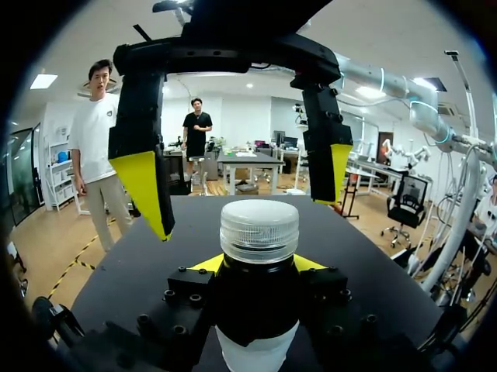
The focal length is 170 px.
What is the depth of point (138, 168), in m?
0.06
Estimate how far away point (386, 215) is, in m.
2.48
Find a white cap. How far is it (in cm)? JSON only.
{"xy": [259, 229], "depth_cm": 7.2}
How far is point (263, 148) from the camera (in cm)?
407.2
